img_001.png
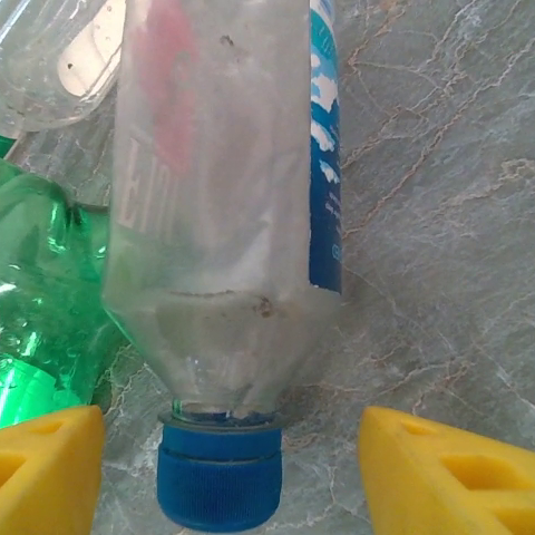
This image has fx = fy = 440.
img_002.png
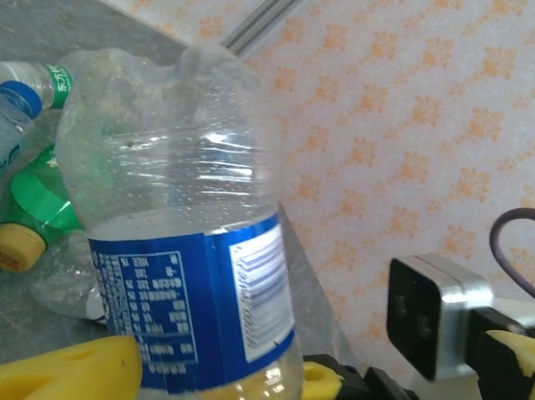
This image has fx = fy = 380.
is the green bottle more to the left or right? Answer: Left.
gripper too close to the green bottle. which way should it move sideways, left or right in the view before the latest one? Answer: Right.
